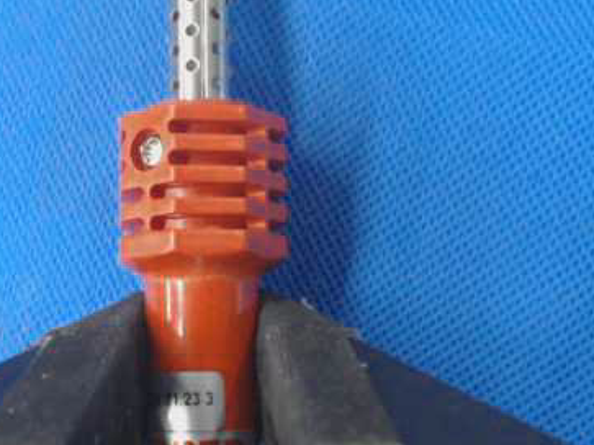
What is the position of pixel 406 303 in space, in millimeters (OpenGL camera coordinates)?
(15, -11, -151)

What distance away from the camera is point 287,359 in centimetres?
11.7

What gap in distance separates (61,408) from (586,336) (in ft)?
0.265

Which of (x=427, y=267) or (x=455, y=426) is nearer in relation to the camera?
(x=455, y=426)

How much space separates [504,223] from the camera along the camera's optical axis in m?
0.151

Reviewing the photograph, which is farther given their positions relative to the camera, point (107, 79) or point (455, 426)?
point (107, 79)

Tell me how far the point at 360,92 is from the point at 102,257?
44 mm

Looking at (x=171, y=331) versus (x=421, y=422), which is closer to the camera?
(x=421, y=422)

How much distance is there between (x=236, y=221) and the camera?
146 mm

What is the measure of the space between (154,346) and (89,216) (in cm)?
2.3

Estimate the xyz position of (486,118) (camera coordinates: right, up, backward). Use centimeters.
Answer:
(2.6, 1.4, -15.3)

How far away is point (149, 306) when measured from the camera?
14.8 centimetres

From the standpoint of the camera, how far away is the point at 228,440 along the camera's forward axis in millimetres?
143

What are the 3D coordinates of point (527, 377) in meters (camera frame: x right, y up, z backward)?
(0.032, -0.021, -0.149)

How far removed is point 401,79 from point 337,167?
0.050 feet

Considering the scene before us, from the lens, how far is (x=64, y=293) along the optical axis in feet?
0.511

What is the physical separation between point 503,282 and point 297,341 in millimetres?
40

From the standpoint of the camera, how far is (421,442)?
0.088 m

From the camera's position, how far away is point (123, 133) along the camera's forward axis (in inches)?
5.97

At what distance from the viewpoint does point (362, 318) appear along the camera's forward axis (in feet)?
0.515

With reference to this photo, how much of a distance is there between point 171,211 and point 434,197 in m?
0.038
